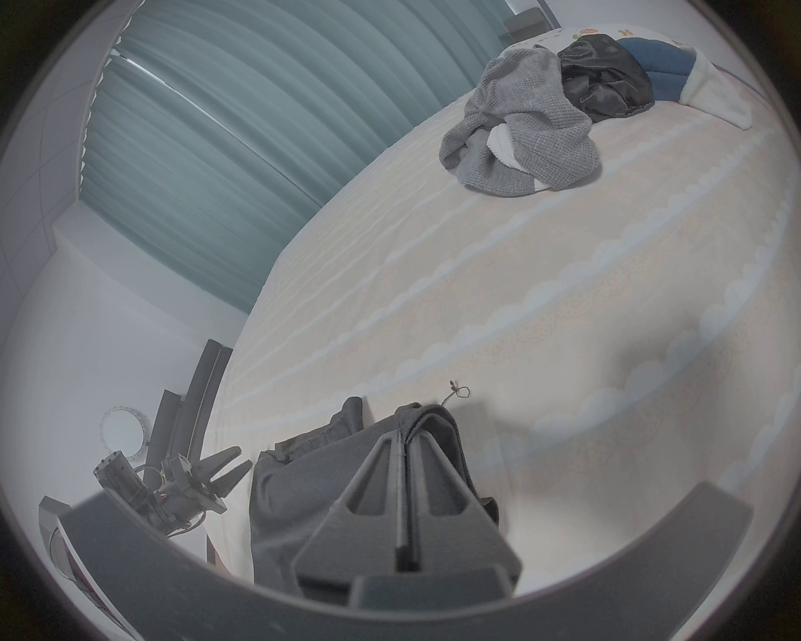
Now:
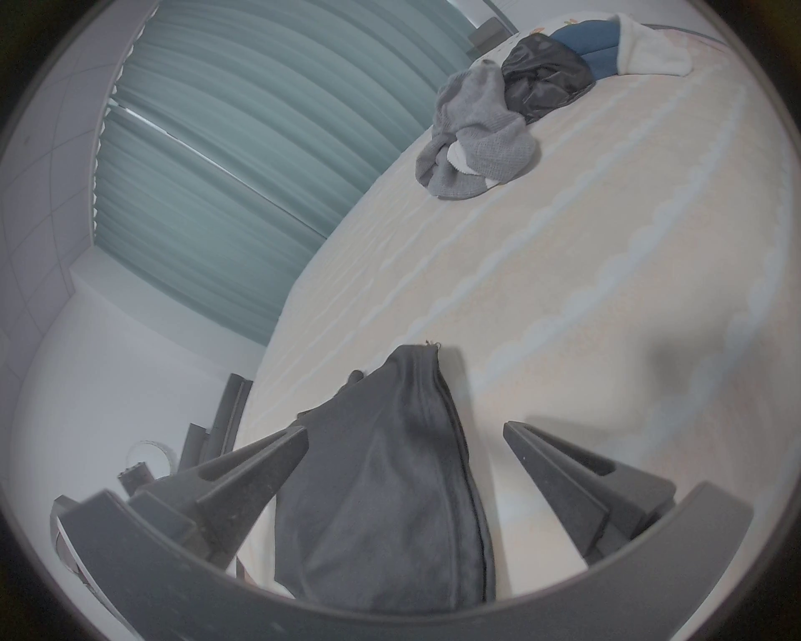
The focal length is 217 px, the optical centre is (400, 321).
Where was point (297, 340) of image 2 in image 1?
[280, 323]
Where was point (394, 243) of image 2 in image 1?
[406, 231]
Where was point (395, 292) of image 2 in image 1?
[406, 297]
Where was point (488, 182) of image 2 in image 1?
[537, 184]
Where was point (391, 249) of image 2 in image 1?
[402, 238]
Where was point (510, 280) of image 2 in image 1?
[568, 327]
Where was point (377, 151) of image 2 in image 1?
[387, 122]
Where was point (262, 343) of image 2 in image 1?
[244, 311]
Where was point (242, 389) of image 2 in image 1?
[219, 358]
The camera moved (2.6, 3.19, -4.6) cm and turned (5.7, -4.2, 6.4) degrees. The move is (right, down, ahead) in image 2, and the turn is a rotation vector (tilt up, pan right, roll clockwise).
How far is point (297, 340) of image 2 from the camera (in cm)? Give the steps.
Same point in image 1: (280, 323)
Lens distortion: too large to triangulate
Depth ≈ 53.9 cm
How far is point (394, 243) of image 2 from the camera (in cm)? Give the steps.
Same point in image 1: (406, 231)
Lens distortion: small
With the camera's turn undone = (406, 231) rotated by (-5.7, 4.2, -6.4) degrees = (413, 254)
Disparity in x = 413 − 394 = 19 px
Pixels from centre = 413 − 400 = 13 px
Depth = (focal length × move right − pixels from centre × move ahead) / disparity = (217 × 2.6 − 13 × (-4.6)) / 19 = (564.2 − (-59.8)) / 19 = 624 / 19 = 32.8 cm
